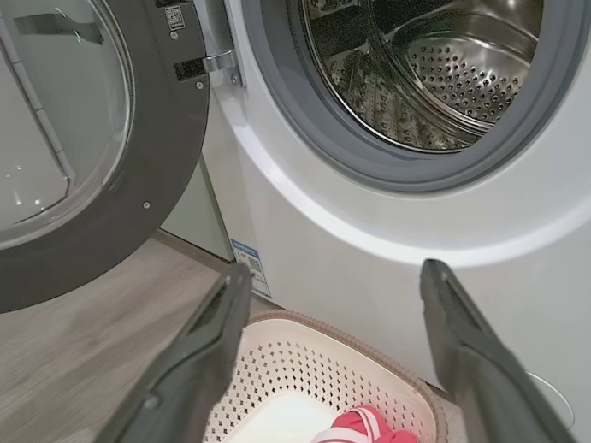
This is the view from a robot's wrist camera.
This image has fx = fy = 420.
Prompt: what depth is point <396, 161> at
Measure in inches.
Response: ~17.5 inches.

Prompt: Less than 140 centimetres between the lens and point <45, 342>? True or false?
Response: True.

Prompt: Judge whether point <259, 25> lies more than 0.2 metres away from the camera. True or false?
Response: True.

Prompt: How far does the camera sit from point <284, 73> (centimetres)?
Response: ~47.9 centimetres.

